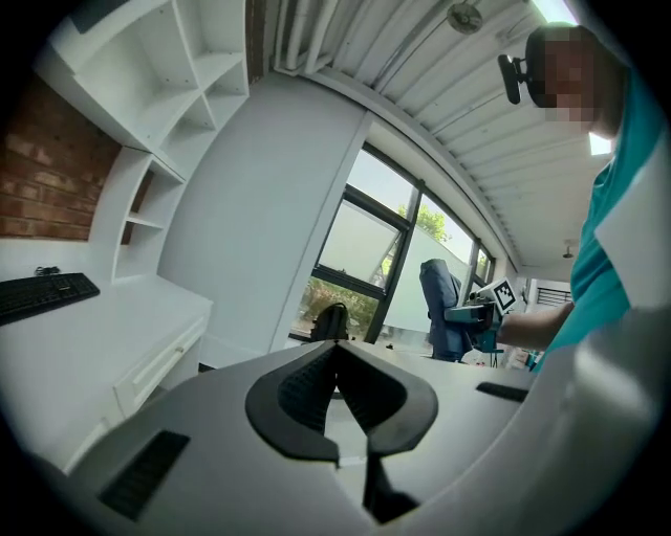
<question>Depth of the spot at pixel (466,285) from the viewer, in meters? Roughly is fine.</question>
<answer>2.15</answer>
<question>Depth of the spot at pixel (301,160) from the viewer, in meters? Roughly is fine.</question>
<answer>1.03</answer>
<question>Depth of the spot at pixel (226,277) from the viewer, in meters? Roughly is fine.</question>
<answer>0.92</answer>
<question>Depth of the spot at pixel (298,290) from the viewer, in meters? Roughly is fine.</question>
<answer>1.09</answer>
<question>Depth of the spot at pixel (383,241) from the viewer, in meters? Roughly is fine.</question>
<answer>1.68</answer>
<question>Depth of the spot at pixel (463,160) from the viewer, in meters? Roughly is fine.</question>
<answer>1.37</answer>
